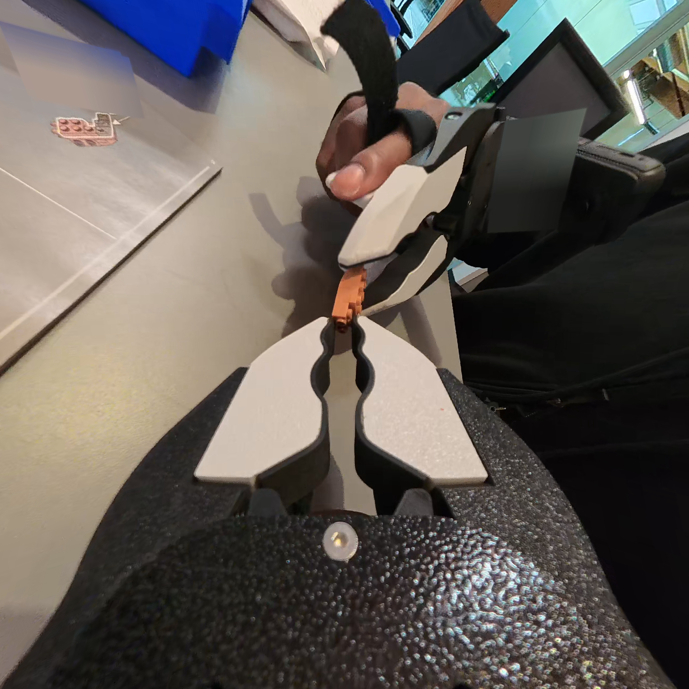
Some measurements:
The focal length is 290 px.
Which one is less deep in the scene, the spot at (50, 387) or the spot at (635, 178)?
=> the spot at (50, 387)
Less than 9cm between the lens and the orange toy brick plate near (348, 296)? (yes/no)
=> no
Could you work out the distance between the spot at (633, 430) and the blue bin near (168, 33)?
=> 38.5cm
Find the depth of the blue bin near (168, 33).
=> 17.9cm
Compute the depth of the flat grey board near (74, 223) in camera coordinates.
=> 12.2cm
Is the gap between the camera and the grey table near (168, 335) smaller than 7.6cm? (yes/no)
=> no
